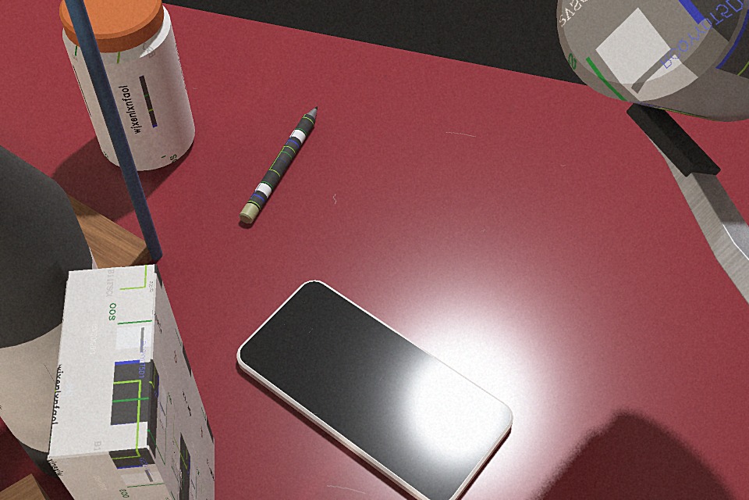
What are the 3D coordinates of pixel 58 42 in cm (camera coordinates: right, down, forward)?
(-25.3, -16.5, 75.8)

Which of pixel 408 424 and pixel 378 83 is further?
pixel 378 83

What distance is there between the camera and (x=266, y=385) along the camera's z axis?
22.46 inches

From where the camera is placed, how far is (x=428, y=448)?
1.780 feet

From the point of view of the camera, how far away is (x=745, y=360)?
58.5cm

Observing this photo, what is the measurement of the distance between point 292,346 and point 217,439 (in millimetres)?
72

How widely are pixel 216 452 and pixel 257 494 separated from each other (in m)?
0.036

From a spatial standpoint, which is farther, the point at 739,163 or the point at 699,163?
the point at 739,163

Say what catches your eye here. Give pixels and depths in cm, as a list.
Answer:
- phone (377, 392): 56.4 cm
- pen (278, 167): 66.7 cm

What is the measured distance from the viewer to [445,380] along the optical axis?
0.569 m

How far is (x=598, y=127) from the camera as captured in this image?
2.300ft

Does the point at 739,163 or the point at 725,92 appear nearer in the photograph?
the point at 725,92

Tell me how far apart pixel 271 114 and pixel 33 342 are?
329 mm

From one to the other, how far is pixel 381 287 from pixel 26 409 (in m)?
0.238

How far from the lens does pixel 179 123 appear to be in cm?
65.8

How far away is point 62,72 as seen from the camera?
73.8 cm

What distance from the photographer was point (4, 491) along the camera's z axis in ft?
1.636

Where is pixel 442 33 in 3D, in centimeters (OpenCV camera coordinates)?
(6.9, -21.7, 95.5)
